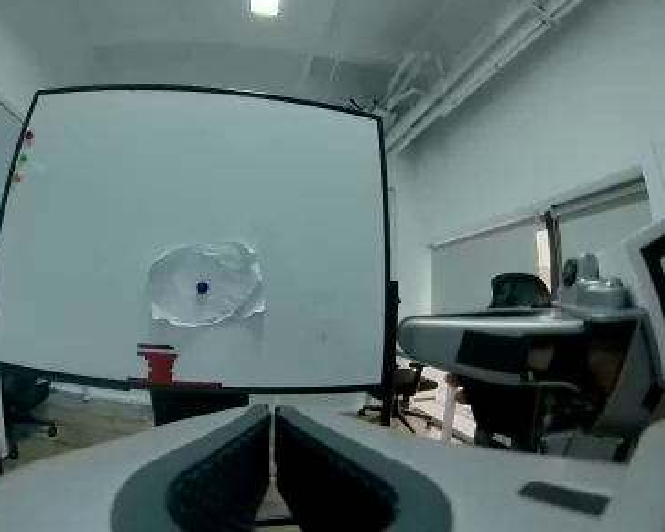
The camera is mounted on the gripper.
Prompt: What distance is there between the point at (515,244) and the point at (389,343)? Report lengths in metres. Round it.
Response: Around 1.9 m

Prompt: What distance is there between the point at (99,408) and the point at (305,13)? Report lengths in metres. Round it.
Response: Around 4.3 m

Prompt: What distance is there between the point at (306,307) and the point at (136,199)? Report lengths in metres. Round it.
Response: Around 0.6 m

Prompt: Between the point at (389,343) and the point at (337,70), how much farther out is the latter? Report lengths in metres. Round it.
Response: Around 2.1 m

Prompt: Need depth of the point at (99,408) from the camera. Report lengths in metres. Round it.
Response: Around 1.8 m

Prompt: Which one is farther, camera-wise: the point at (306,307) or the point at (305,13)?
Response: The point at (305,13)

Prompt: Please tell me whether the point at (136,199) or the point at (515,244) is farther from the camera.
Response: The point at (515,244)

